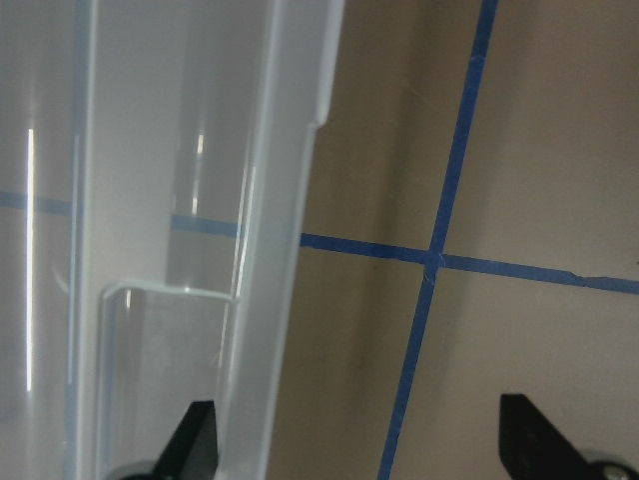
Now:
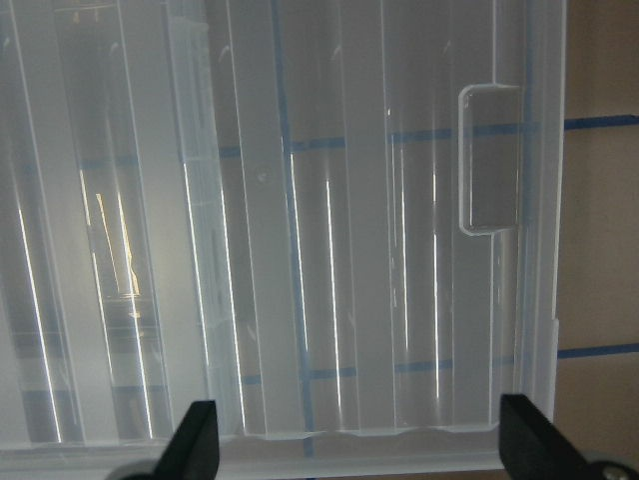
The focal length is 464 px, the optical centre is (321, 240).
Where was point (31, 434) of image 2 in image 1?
out of view
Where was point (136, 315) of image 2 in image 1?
out of view
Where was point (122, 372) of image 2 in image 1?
out of view
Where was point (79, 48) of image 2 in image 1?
out of view
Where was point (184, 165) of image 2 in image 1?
out of view
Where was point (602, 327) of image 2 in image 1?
out of view
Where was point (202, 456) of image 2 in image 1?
on the gripper
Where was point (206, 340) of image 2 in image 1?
out of view
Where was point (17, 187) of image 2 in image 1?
out of view
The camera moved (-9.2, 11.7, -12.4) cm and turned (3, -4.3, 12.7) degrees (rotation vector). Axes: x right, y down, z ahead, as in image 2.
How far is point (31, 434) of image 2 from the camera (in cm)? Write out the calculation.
In image 1: out of view, so can't triangulate
Depth ≈ 49.4 cm
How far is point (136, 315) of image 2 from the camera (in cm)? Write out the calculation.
In image 1: out of view, so can't triangulate
Depth ≈ 47.4 cm
